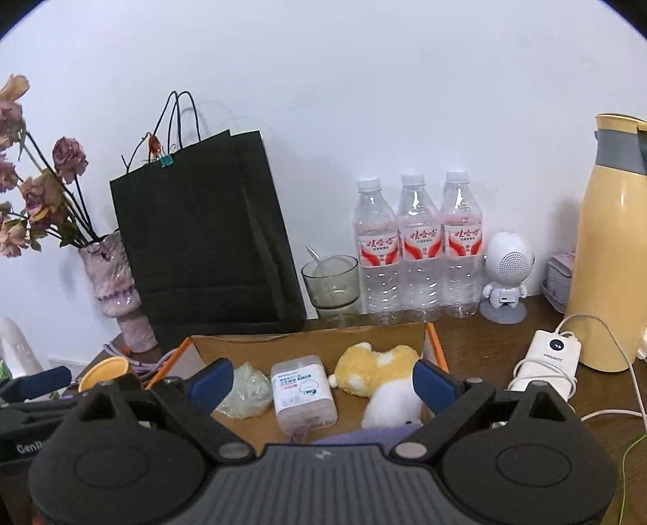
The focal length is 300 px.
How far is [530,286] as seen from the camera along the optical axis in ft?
1.469

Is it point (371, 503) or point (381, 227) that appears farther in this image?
point (381, 227)

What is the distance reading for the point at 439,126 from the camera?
1.197 feet

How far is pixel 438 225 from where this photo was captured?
392mm

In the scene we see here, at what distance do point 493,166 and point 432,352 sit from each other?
300mm

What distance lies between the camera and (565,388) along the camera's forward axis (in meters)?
0.228

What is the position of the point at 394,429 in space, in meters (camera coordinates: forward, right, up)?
(0.244, 0.063, -0.125)

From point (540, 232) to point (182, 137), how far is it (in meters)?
0.625

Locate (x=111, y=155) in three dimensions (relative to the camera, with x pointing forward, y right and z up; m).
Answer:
(0.447, -0.430, 0.273)

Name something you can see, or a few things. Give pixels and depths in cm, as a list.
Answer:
- white wall (363, 100): 36.6 cm

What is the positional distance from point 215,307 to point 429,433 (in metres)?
0.409

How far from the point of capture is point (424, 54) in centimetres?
31.5

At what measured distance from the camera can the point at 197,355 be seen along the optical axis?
0.404m

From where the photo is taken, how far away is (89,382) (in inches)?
12.98

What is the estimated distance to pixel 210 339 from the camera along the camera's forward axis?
0.393 m

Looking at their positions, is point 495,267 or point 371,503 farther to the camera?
point 495,267

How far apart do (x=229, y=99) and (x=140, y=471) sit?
49.3 centimetres
